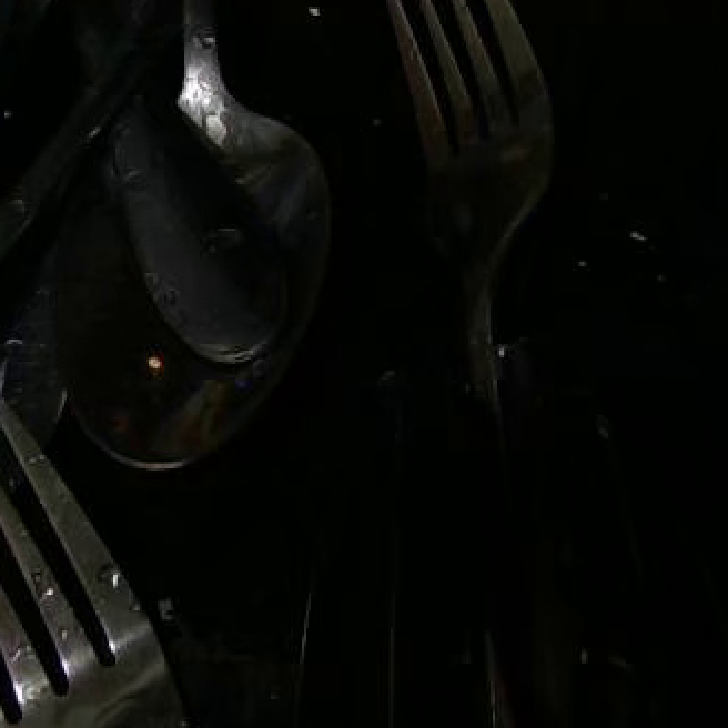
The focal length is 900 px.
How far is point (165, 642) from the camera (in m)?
0.106
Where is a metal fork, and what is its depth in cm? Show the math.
Pixel: (489, 134)
Endpoints: (429, 175), (551, 151)
Span in pixels = sqrt((551 - 429)**2 + (175 - 151)**2) = 124 px
Real span ~ 1.9 cm
Distance from the camera = focal length * real span / span in pixels = 900 * 1.9 / 124 = 13.8 cm
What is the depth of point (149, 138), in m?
0.144
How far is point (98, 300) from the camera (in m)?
0.133
